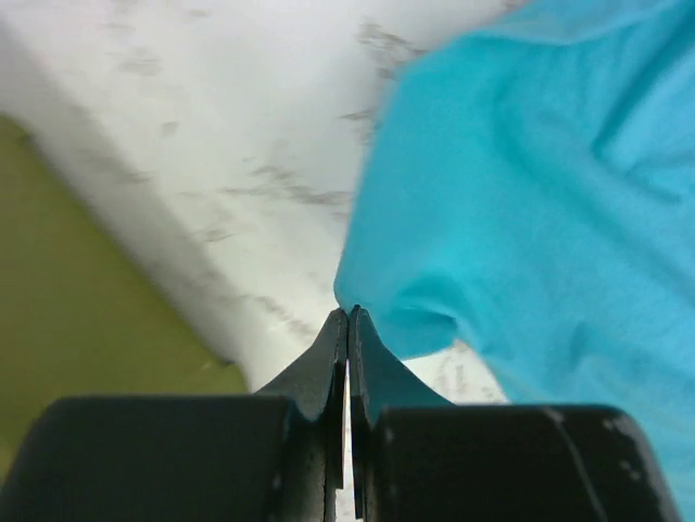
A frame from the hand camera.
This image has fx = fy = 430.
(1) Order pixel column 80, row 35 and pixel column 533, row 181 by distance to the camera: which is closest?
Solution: pixel column 533, row 181
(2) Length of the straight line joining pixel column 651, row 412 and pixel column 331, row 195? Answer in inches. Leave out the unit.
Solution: 9.8
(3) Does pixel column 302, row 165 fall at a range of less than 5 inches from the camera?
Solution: No
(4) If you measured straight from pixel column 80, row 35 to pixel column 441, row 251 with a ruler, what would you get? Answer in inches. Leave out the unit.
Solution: 11.0
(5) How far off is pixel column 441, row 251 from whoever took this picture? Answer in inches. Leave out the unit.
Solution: 10.2
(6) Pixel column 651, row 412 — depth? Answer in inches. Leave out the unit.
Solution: 10.7
